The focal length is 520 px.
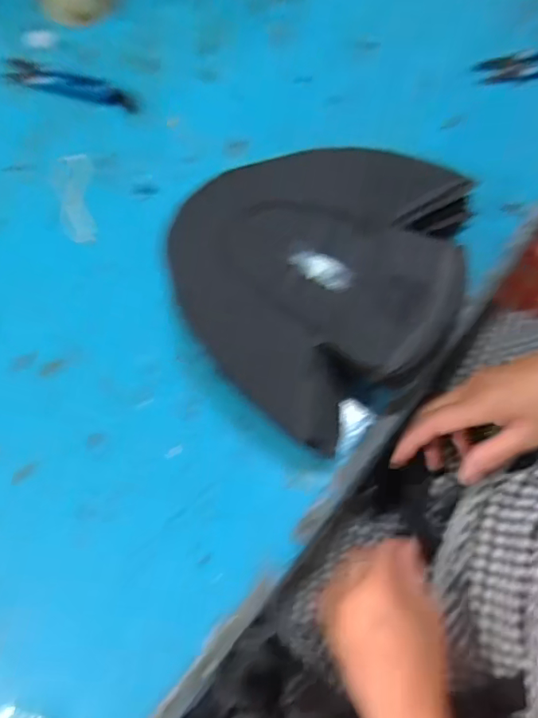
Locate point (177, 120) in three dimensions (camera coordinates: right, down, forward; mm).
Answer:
(-72, -190, 468)

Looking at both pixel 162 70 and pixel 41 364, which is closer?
pixel 41 364

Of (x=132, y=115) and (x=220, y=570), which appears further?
(x=132, y=115)

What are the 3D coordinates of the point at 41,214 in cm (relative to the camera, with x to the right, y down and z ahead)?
(-17.6, -10.8, 44.2)

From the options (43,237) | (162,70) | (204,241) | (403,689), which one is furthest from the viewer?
(162,70)

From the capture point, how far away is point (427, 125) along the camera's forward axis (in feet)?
1.499

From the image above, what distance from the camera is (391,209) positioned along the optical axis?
1.168 feet

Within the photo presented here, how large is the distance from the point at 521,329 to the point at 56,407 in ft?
1.333

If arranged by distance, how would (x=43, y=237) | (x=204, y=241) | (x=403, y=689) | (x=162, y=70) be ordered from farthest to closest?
(x=162, y=70), (x=43, y=237), (x=204, y=241), (x=403, y=689)

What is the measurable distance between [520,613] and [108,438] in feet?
0.982

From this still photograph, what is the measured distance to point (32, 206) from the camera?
447mm

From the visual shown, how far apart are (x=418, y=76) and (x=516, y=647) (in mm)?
444

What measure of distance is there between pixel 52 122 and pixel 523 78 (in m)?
0.392

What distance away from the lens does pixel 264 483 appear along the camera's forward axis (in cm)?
34.9

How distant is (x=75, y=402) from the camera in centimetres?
38.1

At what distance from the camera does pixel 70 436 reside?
0.374 metres

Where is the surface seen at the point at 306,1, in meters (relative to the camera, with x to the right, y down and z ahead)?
(0.036, -0.308, 0.511)

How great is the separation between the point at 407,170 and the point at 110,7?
313 mm

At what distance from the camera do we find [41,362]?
1.300ft

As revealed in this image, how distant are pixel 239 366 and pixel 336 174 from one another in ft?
0.480

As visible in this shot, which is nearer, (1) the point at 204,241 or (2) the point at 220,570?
(2) the point at 220,570

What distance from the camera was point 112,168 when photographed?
45.0cm

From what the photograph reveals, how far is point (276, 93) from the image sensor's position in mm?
476
